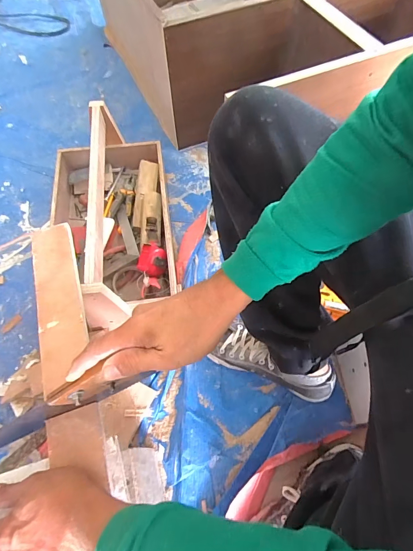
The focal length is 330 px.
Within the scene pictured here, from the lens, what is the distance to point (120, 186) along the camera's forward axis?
2.845 feet

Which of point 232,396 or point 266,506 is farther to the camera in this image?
point 232,396

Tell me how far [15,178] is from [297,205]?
2.965 ft

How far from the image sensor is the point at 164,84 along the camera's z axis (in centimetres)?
81.3

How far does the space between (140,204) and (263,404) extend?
1.730 ft

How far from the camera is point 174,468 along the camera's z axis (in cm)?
57.7

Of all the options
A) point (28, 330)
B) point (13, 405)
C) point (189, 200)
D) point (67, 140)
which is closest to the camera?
point (13, 405)

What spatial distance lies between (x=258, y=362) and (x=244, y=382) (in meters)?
0.08

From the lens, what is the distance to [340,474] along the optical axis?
41.7cm

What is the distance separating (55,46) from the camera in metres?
1.20

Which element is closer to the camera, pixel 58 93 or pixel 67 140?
pixel 67 140

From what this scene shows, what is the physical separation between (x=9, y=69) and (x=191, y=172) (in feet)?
2.67

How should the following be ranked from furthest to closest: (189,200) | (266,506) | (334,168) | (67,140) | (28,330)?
(67,140), (189,200), (28,330), (266,506), (334,168)

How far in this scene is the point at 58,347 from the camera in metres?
0.46

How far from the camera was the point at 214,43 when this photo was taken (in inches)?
29.03

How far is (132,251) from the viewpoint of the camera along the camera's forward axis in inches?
28.61

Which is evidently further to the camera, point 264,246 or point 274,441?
point 274,441

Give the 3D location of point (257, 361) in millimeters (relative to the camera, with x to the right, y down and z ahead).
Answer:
(94, 159, 604)

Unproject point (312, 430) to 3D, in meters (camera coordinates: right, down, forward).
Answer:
(0.191, 0.279, 0.586)

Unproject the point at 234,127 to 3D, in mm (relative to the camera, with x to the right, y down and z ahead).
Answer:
(34, -180, 395)

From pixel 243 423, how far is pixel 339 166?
19.83 inches

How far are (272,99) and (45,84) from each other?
3.491 ft

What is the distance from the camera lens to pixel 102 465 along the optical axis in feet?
1.27
